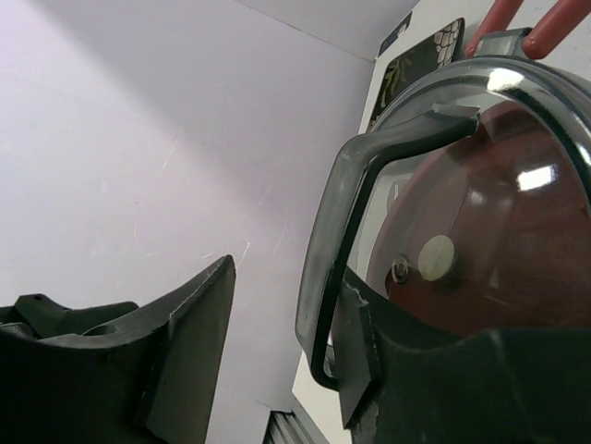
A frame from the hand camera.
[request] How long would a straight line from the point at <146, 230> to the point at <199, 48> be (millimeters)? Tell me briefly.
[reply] Looks like 362 mm.
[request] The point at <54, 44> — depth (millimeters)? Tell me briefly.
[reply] Depth: 621 mm.
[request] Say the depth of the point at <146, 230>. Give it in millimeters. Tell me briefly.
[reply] 640 mm from the camera.
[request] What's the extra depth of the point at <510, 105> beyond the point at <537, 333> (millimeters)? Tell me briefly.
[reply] Approximately 97 mm.
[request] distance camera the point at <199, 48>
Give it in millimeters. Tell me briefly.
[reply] It's 692 mm away.
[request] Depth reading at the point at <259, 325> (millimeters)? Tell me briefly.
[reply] The point at <259, 325> sits about 684 mm away.
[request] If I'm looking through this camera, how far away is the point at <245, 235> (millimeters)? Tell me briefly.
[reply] 689 mm, roughly.
